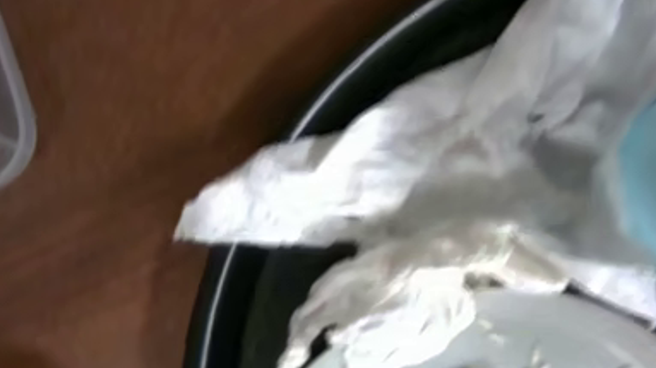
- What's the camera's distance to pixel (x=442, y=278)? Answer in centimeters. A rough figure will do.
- 18 centimeters.
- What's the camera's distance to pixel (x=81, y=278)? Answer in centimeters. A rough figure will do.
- 22 centimeters.
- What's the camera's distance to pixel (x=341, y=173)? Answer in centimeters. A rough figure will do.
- 19 centimeters.
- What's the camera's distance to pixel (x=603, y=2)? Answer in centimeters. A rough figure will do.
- 19 centimeters.
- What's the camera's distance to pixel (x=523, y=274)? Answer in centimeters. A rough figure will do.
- 17 centimeters.
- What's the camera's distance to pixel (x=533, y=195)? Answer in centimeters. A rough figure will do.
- 18 centimeters.
